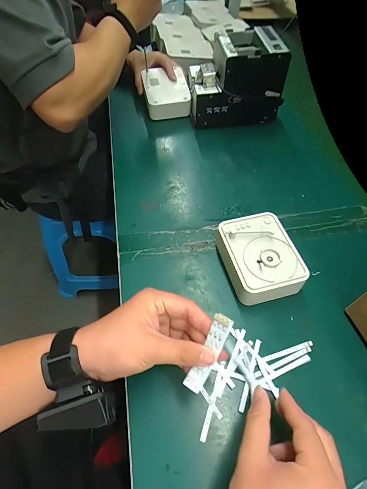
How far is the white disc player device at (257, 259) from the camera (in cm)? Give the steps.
Edges: (245, 216), (279, 298)
True size ~ 13.2 cm
Size in the image = sqrt((279 - 245)**2 + (298 - 216)**2) = 89 px
Focal length ~ 290 px
Depth = focal length * true size / size in the image = 290 * 13.2 / 89 = 43.0 cm
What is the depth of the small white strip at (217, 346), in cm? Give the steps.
Edges: (225, 316), (190, 390)
True size ~ 8.5 cm
Size in the image = sqrt((225 - 190)**2 + (390 - 316)**2) = 82 px
Depth = focal length * true size / size in the image = 290 * 8.5 / 82 = 30.1 cm
